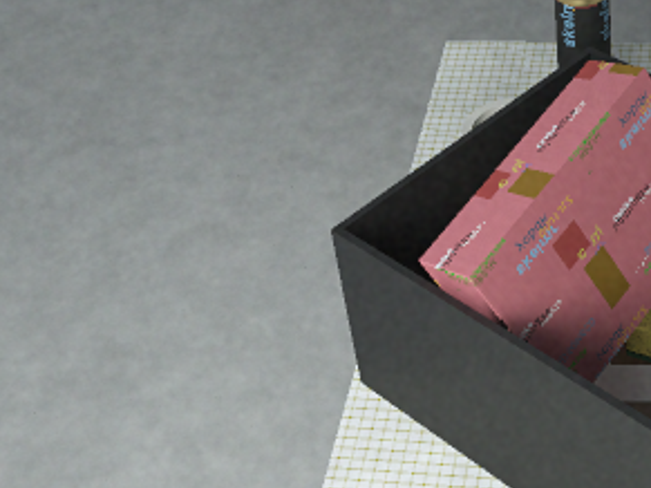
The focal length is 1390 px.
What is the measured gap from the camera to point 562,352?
1.00m

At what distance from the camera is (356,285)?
3.488ft

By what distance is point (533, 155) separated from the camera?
993 mm

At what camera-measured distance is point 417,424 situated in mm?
1114

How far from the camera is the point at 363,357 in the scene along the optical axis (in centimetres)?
112.6

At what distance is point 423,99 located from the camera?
2.72 meters

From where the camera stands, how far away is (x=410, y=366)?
3.506 feet

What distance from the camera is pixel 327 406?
2.17 metres
